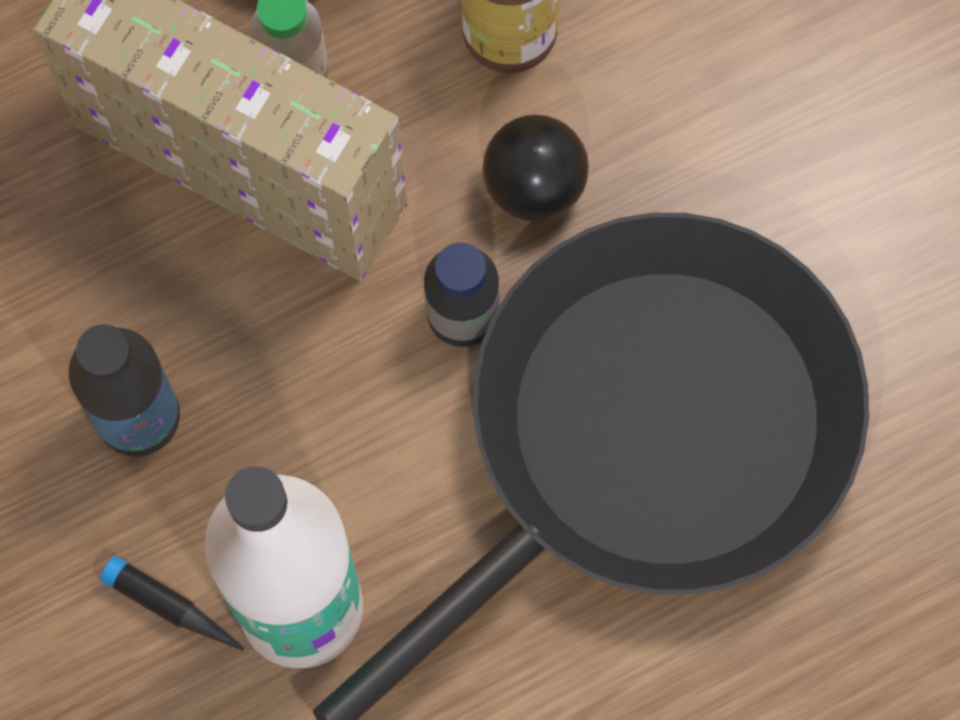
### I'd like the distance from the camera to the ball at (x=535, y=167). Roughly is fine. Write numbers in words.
one hundred fifty-eight centimetres

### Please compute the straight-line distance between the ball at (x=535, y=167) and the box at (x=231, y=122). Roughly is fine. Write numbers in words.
twenty centimetres

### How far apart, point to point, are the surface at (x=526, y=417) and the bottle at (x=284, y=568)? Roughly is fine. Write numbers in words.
twenty-nine centimetres

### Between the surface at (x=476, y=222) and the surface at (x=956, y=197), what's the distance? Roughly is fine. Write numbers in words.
thirty-one centimetres

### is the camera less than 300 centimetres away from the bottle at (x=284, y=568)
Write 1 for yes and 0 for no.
1

